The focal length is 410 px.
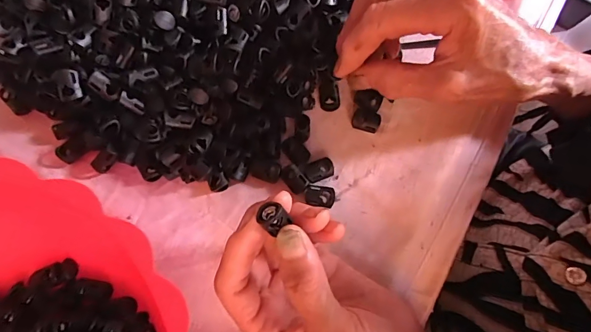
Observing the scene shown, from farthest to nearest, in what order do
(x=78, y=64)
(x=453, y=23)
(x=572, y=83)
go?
(x=78, y=64) → (x=572, y=83) → (x=453, y=23)

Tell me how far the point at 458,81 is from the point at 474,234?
8.80 inches

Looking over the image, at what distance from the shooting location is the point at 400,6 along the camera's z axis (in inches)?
8.29

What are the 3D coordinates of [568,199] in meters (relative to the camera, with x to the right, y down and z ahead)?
(0.234, 0.028, 0.334)

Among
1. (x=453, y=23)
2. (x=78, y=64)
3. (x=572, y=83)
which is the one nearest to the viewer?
(x=453, y=23)

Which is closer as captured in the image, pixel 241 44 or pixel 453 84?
pixel 453 84

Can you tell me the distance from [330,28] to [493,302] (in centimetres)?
25.5

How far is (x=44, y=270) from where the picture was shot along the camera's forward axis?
25.7 centimetres

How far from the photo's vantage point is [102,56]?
26.9cm

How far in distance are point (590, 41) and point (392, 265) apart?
421 millimetres

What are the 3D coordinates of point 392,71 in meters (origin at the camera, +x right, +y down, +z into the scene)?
(0.057, -0.055, 0.235)

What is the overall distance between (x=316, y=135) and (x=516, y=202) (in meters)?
0.225

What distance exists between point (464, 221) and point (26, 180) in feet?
0.904

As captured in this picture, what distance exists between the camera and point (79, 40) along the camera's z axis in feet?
0.864

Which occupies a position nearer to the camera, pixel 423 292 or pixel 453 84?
pixel 453 84

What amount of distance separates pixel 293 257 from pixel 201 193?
0.105 m

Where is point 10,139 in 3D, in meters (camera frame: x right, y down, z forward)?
(-0.193, -0.018, 0.291)

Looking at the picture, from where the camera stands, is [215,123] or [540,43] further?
[215,123]

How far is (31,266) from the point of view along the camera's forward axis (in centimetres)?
26.3

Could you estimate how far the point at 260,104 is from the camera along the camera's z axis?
27.4 cm

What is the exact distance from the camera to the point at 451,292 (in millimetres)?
373

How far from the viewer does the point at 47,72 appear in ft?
0.920

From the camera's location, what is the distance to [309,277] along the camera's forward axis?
193 millimetres
